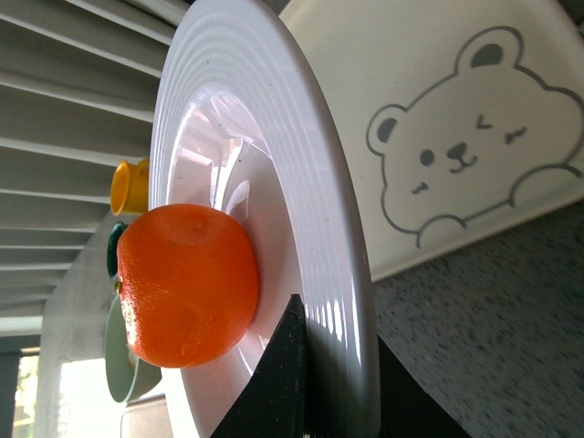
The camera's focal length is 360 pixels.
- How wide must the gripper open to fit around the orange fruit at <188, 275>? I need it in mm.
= 56
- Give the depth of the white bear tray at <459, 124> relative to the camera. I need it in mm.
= 204
